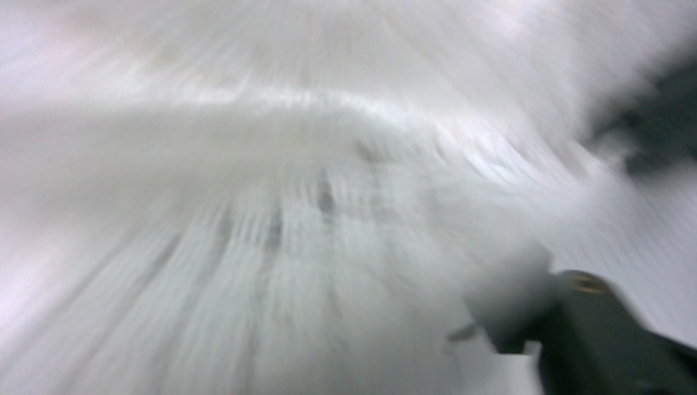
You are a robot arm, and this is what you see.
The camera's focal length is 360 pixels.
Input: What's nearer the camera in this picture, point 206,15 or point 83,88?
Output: point 83,88
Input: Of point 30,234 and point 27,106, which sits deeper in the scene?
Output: point 27,106
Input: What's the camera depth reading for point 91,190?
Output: 13.2 cm
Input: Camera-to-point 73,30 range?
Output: 16.9 cm
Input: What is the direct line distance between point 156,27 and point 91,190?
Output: 9.3 cm
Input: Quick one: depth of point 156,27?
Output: 17.6 cm
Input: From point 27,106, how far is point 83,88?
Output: 2.1 cm
